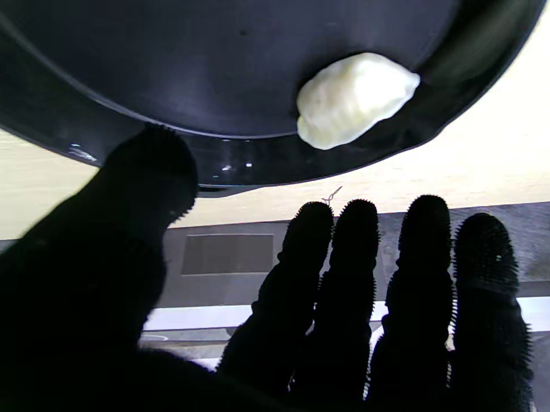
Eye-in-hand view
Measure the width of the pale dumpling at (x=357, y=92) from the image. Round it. 0.04 metres
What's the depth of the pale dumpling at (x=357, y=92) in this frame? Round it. 0.16 metres
